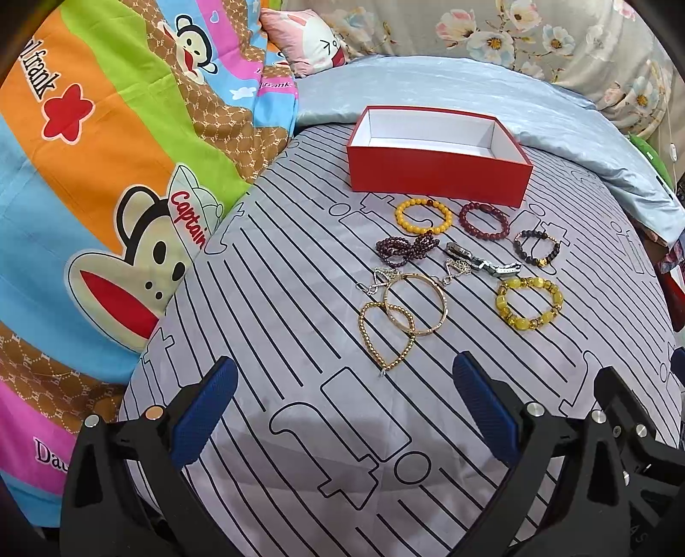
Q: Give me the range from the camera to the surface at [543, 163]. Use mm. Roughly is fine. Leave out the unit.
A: 344
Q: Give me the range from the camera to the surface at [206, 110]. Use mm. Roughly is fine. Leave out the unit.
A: 359
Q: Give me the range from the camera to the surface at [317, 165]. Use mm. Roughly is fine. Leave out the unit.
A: 381
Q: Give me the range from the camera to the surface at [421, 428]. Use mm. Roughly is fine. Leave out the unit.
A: 161
